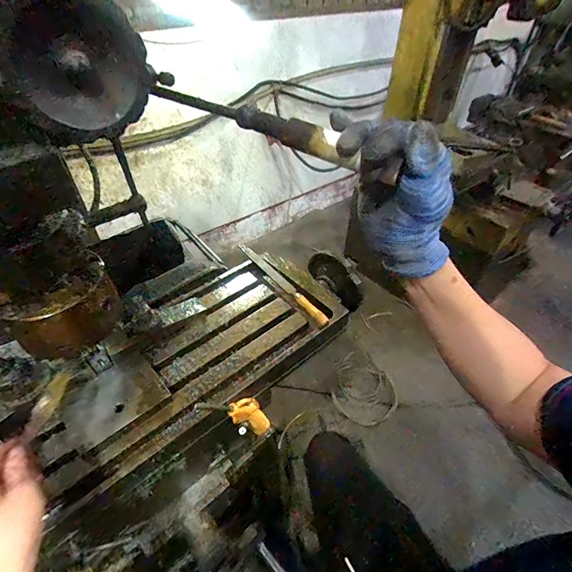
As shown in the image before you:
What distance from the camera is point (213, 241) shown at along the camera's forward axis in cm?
208.8

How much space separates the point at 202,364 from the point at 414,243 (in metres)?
0.400

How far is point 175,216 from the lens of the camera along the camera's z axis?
1749 millimetres

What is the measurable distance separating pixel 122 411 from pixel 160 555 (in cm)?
26.5

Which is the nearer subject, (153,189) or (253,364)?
(253,364)

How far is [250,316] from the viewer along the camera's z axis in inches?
25.24

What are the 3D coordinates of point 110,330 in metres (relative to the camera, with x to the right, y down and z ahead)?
(-0.264, 0.067, 0.528)

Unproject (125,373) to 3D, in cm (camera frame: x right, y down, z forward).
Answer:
(-24.0, 13.1, 52.6)

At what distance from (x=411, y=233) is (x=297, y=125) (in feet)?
0.454

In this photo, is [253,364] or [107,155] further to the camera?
[107,155]

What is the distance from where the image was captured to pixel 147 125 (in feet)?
4.874

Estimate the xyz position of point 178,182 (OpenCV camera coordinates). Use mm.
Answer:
(-521, -503, 1708)

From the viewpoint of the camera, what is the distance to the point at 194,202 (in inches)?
71.62

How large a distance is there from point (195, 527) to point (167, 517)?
0.159 ft

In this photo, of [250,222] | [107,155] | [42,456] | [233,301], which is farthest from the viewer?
[250,222]

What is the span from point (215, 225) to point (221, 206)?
0.376ft

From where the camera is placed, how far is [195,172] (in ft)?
5.734

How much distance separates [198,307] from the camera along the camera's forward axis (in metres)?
0.611

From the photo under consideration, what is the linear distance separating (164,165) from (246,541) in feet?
4.929

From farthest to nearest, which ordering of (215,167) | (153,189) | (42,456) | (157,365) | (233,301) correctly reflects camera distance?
(215,167)
(153,189)
(233,301)
(157,365)
(42,456)

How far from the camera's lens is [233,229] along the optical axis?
2.107m

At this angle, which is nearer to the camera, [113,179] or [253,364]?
[253,364]

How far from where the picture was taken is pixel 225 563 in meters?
0.566
